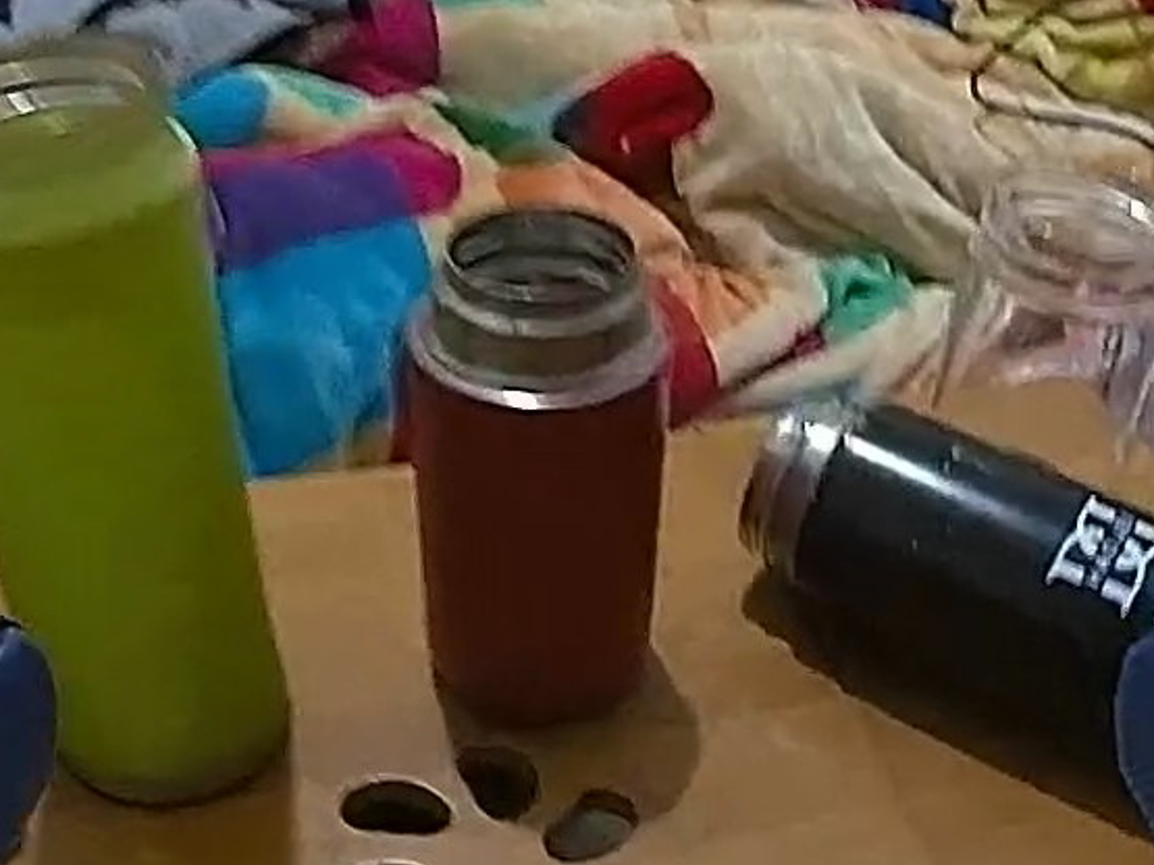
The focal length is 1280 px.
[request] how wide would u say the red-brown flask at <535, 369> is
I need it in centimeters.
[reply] 5.7 centimeters.
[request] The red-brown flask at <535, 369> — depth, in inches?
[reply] 10.6 inches.
